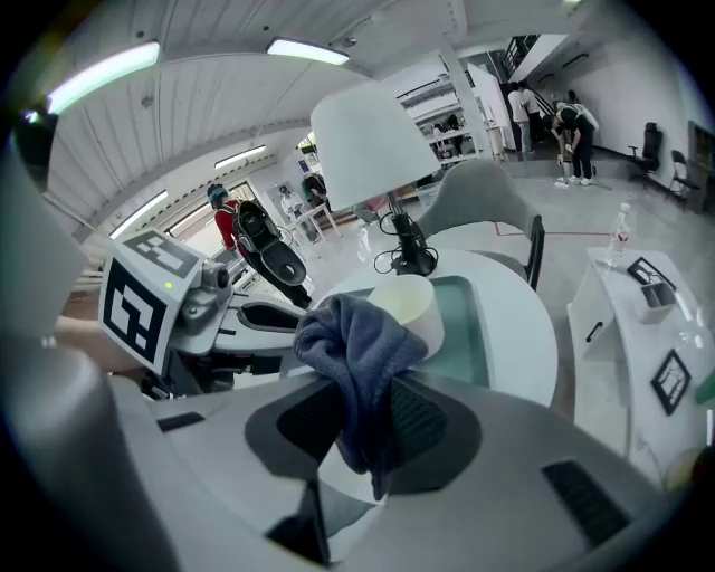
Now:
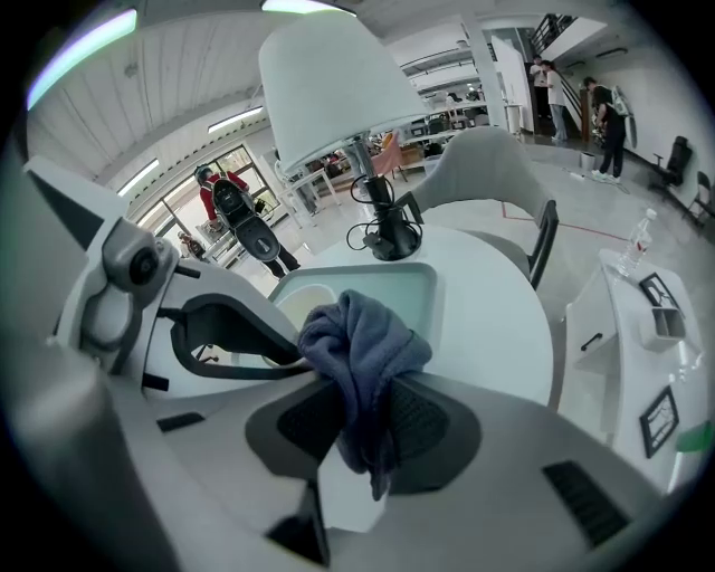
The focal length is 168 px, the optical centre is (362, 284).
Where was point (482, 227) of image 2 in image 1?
[480, 246]
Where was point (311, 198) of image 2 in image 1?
[313, 231]
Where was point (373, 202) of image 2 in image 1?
[398, 234]
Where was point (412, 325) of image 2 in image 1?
[445, 325]
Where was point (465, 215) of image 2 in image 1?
[462, 237]
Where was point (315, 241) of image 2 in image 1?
[320, 273]
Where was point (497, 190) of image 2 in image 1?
[490, 213]
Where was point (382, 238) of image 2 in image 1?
[407, 262]
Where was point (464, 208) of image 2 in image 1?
[460, 231]
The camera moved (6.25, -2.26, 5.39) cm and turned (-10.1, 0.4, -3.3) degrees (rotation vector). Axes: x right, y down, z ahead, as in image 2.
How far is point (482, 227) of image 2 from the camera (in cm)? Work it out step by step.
Match in image 1: (480, 246)
Lens distortion: too large to triangulate
Depth ~ 121.5 cm
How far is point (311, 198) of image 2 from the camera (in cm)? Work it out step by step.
Match in image 1: (313, 231)
Lens distortion: too large to triangulate
Depth ~ 340.3 cm
